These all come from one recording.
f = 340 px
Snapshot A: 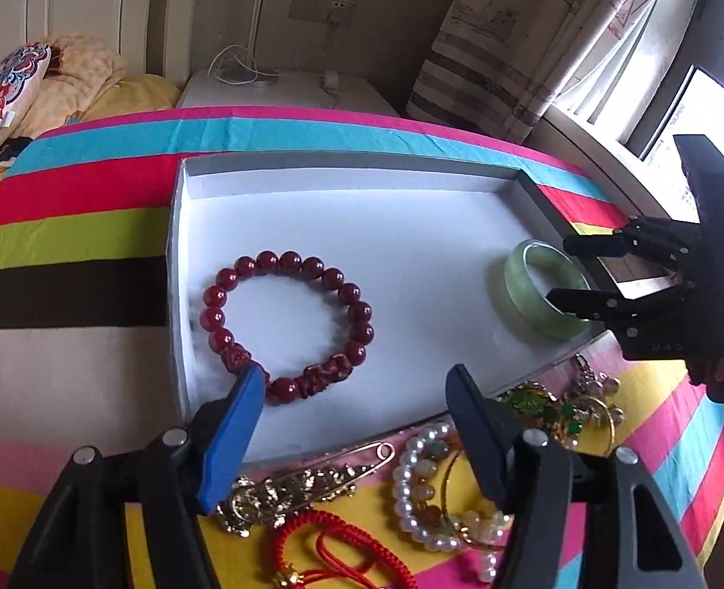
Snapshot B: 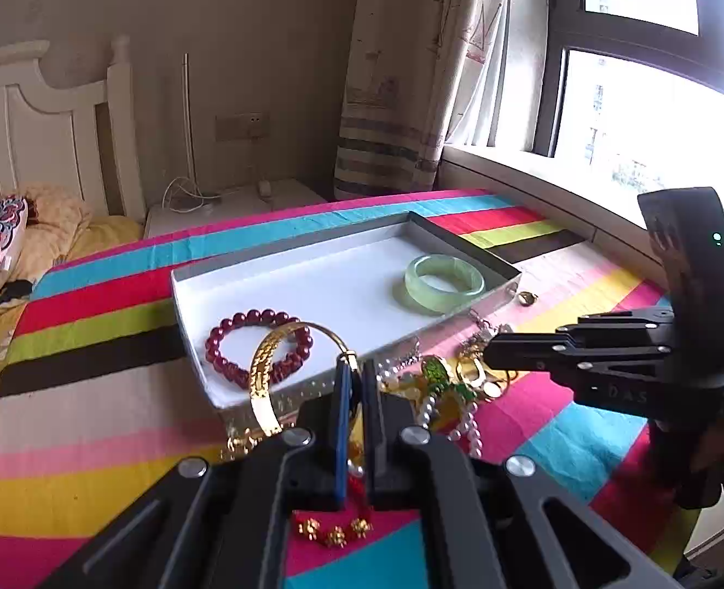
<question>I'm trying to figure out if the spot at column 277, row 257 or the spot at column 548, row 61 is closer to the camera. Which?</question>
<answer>the spot at column 277, row 257</answer>
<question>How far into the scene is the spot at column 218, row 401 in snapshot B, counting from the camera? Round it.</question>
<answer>20 cm</answer>
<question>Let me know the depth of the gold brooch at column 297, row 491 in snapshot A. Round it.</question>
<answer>11 cm</answer>
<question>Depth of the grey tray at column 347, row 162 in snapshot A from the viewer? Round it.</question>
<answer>22 cm</answer>
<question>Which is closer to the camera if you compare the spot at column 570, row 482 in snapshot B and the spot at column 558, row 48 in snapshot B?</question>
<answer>the spot at column 570, row 482 in snapshot B</answer>
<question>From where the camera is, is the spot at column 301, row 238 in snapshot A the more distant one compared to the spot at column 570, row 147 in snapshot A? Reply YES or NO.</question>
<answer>NO</answer>
